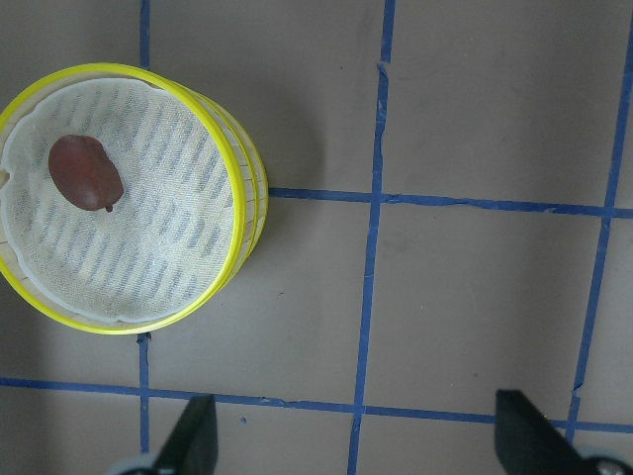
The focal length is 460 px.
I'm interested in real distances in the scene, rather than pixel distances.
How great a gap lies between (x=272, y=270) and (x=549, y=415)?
0.340 meters

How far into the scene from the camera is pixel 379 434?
513mm

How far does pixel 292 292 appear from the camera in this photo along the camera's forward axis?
492 millimetres

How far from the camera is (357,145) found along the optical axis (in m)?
0.463

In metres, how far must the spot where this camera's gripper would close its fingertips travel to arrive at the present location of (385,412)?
0.379

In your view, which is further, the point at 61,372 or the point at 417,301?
the point at 61,372

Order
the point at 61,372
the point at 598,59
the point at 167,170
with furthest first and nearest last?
the point at 61,372 > the point at 598,59 > the point at 167,170

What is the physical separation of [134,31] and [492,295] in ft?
1.483

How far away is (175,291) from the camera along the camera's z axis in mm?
401

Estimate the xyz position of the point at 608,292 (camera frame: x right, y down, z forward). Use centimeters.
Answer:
(30.1, 5.7, 47.5)

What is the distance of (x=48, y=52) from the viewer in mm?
464

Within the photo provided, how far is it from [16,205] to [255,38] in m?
0.265

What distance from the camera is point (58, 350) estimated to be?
51.7 cm

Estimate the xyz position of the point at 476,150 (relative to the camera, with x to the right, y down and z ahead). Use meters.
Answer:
(0.157, -0.086, 0.458)

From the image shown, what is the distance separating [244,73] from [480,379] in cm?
40.4

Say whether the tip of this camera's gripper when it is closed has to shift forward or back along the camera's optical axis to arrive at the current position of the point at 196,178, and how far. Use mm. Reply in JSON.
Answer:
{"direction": "forward", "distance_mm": 228}

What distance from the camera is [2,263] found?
0.381 m

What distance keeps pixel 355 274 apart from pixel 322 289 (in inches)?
1.50

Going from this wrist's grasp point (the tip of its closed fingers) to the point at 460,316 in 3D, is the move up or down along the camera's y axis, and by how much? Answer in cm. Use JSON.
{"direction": "down", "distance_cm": 2.5}

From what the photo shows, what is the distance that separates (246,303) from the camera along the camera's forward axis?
0.496 metres

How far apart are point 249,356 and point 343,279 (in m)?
0.135

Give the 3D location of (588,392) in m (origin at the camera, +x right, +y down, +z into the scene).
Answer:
(0.292, 0.167, 0.494)

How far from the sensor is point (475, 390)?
499 millimetres

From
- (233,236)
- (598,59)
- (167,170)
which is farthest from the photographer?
(598,59)

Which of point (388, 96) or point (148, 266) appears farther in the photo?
point (388, 96)

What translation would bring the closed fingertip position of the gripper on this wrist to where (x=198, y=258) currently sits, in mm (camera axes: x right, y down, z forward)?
(-116, -39, 238)
